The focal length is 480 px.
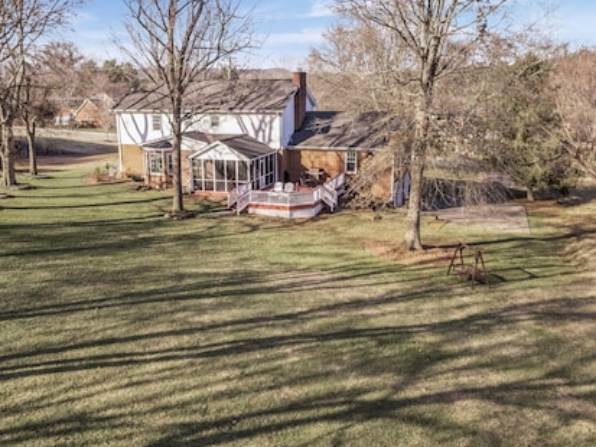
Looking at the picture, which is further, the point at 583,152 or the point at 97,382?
the point at 583,152

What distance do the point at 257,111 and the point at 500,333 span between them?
22149mm

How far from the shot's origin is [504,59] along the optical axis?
19.3 m

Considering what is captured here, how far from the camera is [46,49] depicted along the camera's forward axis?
123 ft

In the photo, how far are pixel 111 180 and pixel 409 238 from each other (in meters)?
23.9

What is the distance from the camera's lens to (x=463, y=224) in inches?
997

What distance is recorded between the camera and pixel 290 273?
53.2 feet

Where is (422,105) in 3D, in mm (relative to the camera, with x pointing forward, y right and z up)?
(18105, 4474, 4272)

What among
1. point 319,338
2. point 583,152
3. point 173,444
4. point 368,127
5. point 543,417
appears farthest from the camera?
point 368,127

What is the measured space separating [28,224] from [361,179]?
14.8 meters

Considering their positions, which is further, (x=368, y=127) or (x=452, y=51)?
(x=368, y=127)

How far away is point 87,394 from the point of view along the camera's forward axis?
8319 mm

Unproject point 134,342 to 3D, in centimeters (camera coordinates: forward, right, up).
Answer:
(1043, -362, -264)

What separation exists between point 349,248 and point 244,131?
48.2 feet

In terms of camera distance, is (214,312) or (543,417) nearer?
(543,417)

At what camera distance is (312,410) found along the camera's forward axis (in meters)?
8.42

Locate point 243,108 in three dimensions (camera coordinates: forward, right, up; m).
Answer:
(31.01, -3.57, 7.35)

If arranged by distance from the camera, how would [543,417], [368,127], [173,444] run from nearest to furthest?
[173,444]
[543,417]
[368,127]

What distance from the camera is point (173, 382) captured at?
29.4 ft

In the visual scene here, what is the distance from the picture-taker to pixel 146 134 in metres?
34.0

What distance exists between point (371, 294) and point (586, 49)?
82.8 ft

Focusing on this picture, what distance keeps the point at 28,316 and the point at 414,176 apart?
45.8 feet

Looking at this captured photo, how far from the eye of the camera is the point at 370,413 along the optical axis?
8.47 metres
